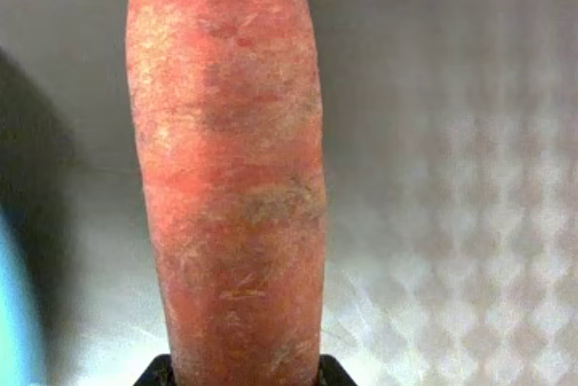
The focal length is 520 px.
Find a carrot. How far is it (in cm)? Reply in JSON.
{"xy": [220, 37], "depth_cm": 7.0}
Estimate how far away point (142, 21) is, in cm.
7.6
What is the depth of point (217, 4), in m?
0.070
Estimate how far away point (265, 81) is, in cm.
7.1
